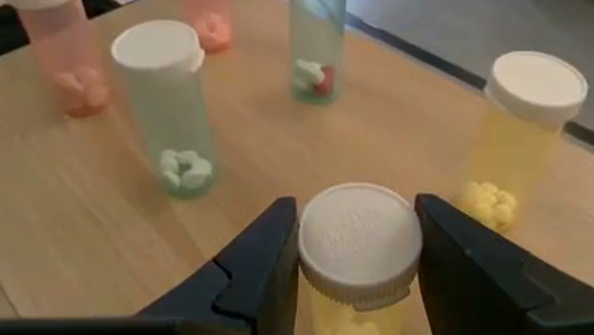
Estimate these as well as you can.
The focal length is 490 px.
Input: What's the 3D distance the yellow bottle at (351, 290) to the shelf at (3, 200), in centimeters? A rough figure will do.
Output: About 15 cm
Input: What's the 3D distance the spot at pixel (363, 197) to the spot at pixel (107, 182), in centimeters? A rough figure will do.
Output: About 12 cm
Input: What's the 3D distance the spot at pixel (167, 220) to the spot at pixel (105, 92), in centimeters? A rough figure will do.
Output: About 8 cm
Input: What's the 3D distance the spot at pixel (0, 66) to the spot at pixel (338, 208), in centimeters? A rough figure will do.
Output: About 22 cm
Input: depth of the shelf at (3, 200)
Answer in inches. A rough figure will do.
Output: About 7 in
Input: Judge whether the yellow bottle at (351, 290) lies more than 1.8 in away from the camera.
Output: Yes
